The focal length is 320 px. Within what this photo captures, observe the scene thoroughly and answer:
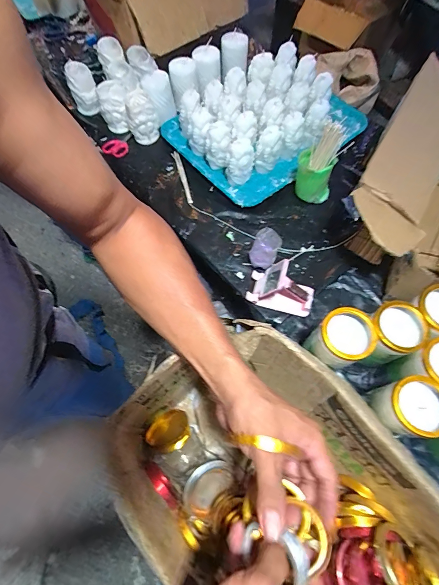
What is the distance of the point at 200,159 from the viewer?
76.9cm

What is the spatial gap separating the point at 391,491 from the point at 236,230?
514mm

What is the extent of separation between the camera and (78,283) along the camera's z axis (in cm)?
142.5

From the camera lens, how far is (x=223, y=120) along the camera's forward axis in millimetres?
717

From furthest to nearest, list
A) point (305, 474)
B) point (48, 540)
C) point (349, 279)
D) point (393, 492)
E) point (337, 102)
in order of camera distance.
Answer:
point (48, 540) > point (337, 102) > point (349, 279) > point (393, 492) > point (305, 474)

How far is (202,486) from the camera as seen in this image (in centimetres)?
45.4

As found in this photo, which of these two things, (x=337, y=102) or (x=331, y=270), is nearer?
(x=331, y=270)

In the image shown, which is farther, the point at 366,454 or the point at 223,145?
the point at 223,145

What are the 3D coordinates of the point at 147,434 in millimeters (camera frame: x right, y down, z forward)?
(-110, 217, 493)

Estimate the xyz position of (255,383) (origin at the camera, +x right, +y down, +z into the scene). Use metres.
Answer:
(0.035, 0.088, 0.310)

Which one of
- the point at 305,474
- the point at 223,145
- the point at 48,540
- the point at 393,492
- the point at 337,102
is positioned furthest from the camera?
the point at 48,540

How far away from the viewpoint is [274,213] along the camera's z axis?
712 millimetres

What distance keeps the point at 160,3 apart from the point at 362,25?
4.632 ft

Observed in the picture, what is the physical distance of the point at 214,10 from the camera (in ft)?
2.69

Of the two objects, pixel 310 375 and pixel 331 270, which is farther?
pixel 331 270

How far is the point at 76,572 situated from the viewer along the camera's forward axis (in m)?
1.02

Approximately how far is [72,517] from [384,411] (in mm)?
1133

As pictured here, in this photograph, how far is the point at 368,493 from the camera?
43.8 cm

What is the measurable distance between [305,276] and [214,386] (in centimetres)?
39.5

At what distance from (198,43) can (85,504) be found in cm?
142.9

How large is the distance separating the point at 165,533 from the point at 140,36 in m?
0.98

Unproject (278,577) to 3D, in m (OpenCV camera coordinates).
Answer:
(0.045, 0.216, 0.244)

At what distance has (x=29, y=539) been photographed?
3.033 feet
